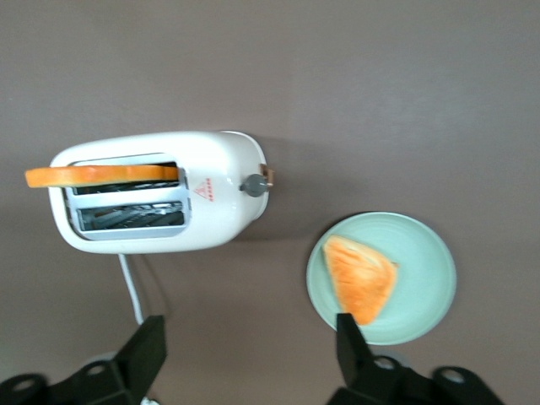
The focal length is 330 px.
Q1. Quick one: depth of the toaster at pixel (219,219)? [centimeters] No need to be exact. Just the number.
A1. 34

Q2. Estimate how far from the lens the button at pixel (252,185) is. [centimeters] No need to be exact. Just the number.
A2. 34

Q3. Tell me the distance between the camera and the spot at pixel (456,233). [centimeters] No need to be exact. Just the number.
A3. 45

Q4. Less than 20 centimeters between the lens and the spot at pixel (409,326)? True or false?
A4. false

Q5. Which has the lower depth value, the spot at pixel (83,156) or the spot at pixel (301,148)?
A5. spot at pixel (83,156)

